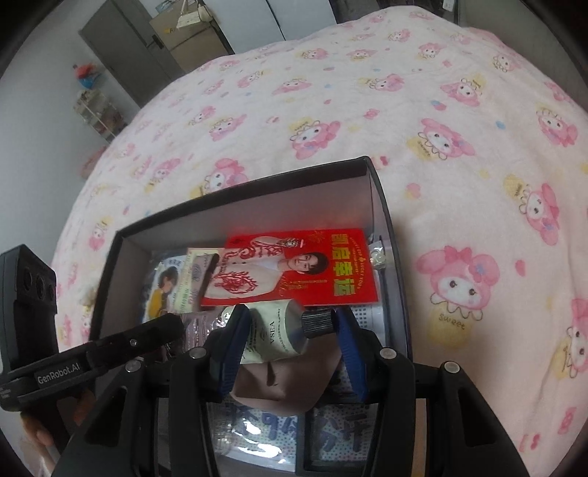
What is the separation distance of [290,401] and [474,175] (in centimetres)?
28.8

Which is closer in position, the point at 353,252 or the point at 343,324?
the point at 343,324

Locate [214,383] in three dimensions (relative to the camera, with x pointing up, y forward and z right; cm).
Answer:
(-4.5, 6.5, -2.6)

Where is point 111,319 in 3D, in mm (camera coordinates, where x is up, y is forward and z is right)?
(-80, 198, -211)

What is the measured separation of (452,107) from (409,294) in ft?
1.00

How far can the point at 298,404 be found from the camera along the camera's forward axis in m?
0.12

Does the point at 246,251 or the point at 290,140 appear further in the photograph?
the point at 290,140

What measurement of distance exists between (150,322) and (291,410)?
0.11m

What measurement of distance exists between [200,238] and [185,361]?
0.603 ft

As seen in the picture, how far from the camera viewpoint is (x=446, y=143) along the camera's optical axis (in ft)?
0.71

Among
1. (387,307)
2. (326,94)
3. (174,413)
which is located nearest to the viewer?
(174,413)

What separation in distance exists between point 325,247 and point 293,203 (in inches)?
1.86

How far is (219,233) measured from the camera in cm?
22.5

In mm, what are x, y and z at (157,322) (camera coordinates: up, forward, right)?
(-47, 127, -88)

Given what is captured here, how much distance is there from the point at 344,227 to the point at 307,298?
8.5cm

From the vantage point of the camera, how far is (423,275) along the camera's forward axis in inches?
6.94

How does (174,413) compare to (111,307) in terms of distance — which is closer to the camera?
(174,413)

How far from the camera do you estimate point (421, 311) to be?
0.539ft

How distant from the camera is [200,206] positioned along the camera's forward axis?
190 mm

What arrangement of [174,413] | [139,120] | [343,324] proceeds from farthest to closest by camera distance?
1. [139,120]
2. [343,324]
3. [174,413]

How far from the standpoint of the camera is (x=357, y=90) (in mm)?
320

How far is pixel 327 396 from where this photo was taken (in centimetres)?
13.8

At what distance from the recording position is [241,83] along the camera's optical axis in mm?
488
